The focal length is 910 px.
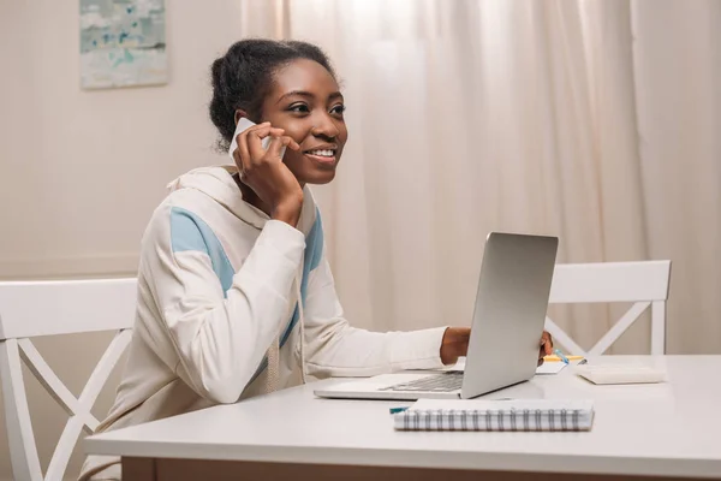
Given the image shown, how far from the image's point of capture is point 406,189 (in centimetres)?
272

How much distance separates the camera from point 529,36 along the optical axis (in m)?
2.65

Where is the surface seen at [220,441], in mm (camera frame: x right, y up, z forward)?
(-118, -169, 765)

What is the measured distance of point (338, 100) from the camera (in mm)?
1553

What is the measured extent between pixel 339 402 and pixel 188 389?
1.12 feet

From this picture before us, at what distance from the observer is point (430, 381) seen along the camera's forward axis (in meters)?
1.20

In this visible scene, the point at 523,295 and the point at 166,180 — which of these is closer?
the point at 523,295

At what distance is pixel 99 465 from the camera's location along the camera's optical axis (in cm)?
111

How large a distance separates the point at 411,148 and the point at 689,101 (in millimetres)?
794

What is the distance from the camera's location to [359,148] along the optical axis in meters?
2.73

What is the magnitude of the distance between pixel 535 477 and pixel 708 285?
6.50 ft

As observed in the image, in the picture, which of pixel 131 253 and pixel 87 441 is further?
pixel 131 253

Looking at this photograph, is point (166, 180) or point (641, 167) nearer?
point (641, 167)

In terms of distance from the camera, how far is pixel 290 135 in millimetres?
1467

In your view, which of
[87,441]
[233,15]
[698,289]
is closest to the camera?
[87,441]

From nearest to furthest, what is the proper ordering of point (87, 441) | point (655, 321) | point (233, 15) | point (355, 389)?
point (87, 441)
point (355, 389)
point (655, 321)
point (233, 15)

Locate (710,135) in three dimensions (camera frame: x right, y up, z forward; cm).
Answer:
(96, 29, 250)

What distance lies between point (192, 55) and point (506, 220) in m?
1.21

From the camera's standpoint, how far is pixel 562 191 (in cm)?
261

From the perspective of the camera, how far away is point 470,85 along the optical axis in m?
2.70

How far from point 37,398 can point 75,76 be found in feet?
3.67

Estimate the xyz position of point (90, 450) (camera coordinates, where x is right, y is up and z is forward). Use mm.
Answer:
(-240, -187, 810)

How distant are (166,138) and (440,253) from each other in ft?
3.43
